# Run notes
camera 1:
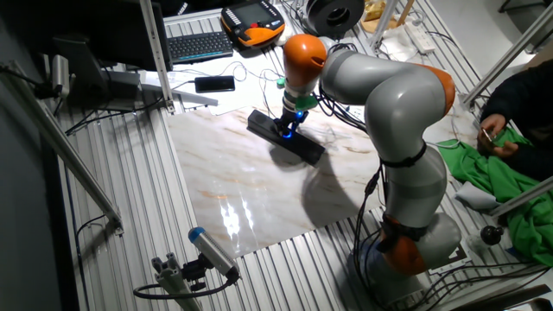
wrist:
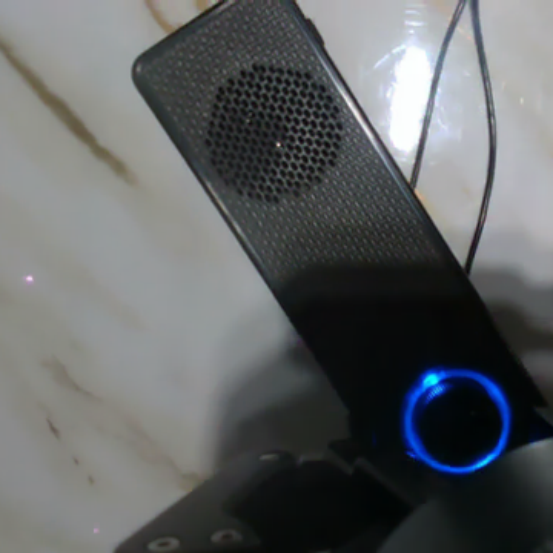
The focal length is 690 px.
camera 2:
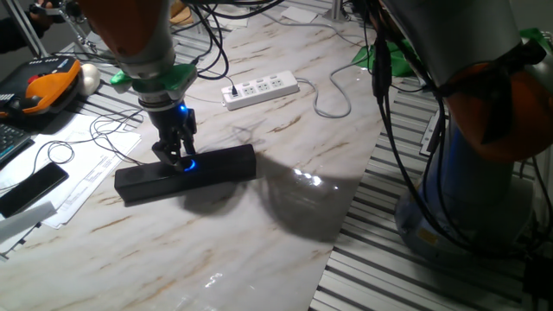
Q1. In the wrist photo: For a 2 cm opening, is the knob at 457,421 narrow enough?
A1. no

